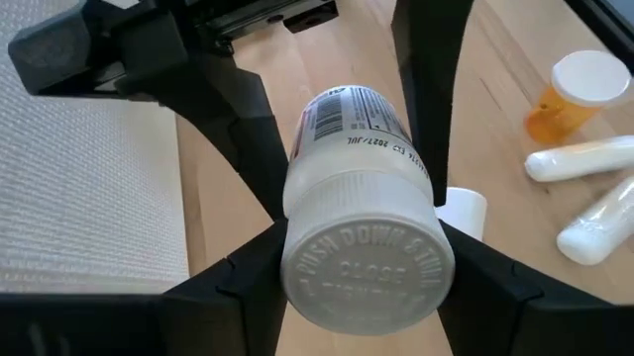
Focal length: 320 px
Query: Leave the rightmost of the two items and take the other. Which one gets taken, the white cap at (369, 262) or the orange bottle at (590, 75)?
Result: the white cap
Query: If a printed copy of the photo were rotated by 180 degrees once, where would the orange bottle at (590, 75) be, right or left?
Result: left
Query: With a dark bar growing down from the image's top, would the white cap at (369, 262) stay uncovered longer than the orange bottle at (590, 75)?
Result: yes
